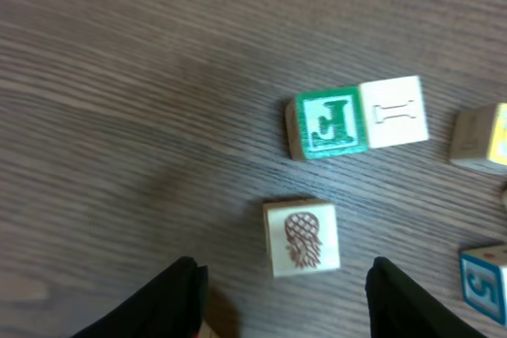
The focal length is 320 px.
fingertips to the pale football-picture cube at (299, 220) under 0.7in? Yes or no? -> no
